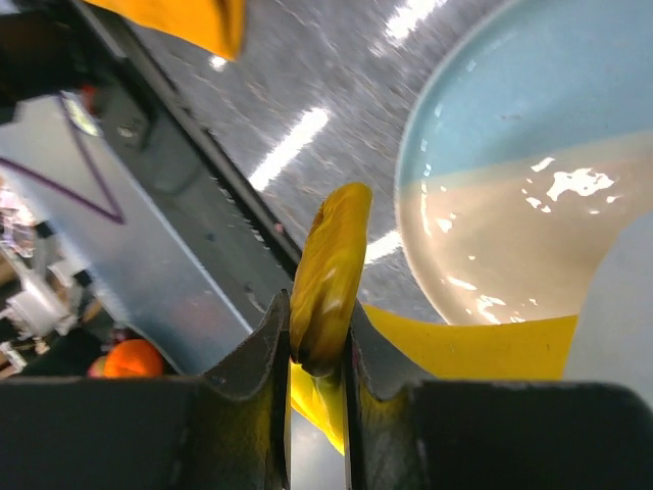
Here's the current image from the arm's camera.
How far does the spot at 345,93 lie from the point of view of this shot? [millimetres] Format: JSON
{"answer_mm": 216}
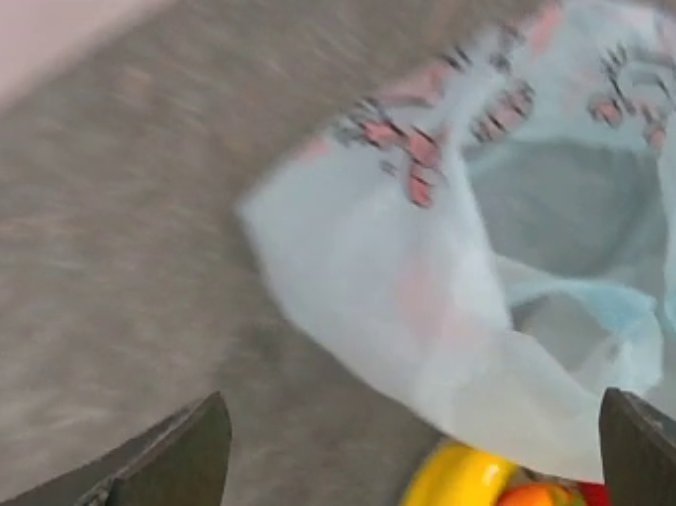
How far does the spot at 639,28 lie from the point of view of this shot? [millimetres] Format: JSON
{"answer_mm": 499}
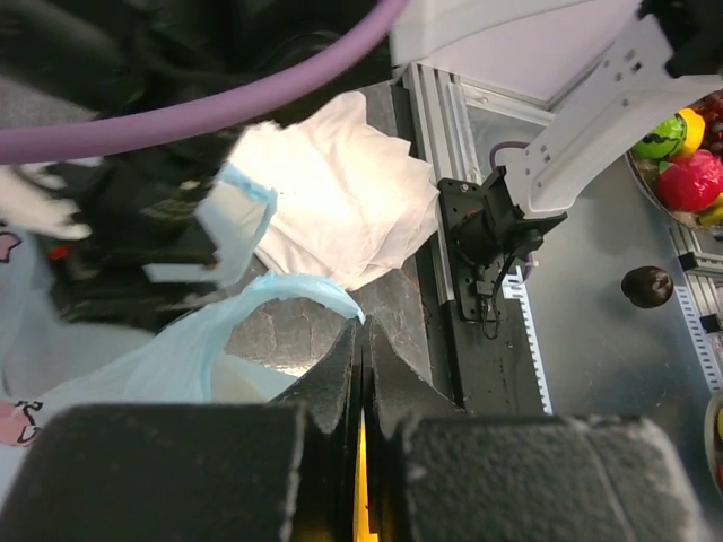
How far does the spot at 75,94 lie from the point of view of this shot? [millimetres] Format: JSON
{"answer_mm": 176}
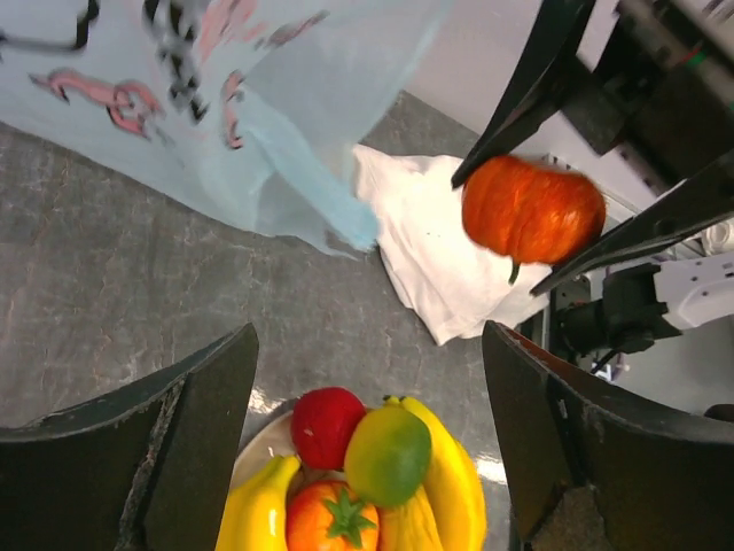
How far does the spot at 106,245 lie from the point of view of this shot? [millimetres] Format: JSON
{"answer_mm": 385}
